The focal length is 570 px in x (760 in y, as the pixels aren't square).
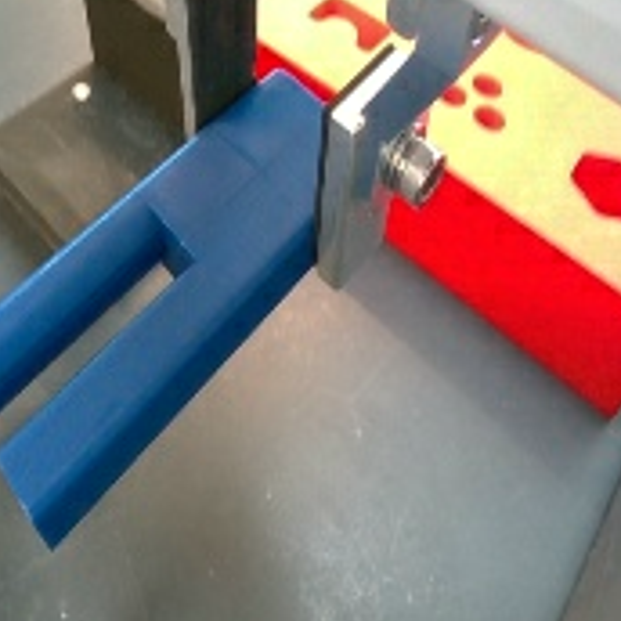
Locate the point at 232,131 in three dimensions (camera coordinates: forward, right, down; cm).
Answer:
(13.7, -1.9, -3.3)

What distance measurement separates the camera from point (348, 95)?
0.105m

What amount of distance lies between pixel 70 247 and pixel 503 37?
0.873 ft

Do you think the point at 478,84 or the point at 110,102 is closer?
the point at 478,84

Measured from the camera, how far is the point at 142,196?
0.418 feet

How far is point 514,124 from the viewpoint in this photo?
0.273 m

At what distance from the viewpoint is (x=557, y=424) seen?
0.257 metres

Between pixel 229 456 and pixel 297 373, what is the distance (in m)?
0.043

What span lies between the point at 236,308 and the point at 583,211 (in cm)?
18.8

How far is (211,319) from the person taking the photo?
0.113 m

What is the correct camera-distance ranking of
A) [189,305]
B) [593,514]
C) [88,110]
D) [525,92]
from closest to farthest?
[189,305]
[593,514]
[525,92]
[88,110]

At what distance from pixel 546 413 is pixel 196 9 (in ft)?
0.673

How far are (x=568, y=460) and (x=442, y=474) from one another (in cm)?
5.5

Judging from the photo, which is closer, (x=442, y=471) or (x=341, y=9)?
(x=442, y=471)

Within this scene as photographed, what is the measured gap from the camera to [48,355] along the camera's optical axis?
115 mm

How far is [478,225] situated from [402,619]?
0.129 m

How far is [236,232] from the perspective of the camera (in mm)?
123

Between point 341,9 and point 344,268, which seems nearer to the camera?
point 344,268

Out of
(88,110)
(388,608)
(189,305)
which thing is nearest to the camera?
(189,305)

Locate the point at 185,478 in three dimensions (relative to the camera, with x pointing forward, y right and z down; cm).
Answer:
(22.4, -5.0, 5.1)

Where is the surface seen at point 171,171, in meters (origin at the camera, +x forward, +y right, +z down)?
(0.131, -0.033, -0.025)

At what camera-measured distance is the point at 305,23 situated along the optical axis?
0.984 ft

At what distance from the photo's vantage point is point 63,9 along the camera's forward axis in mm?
375
